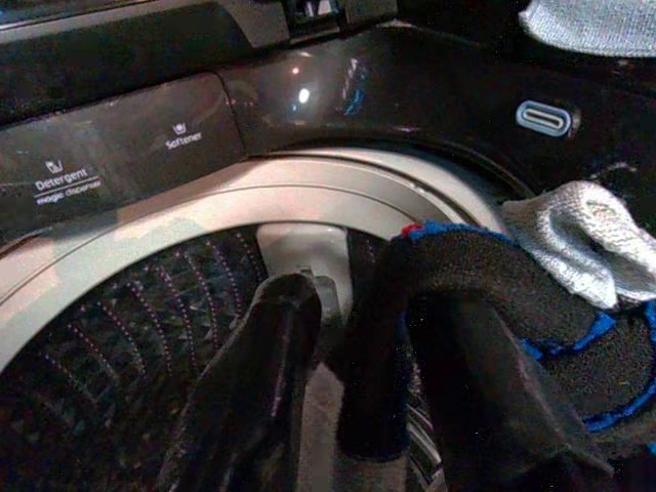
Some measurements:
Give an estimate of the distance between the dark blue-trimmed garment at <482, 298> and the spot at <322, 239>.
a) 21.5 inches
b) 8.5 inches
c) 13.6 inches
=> c) 13.6 inches
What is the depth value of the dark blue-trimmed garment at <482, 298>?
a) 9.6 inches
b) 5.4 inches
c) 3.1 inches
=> c) 3.1 inches
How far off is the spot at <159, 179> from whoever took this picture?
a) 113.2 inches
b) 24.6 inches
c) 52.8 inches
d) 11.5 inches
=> d) 11.5 inches
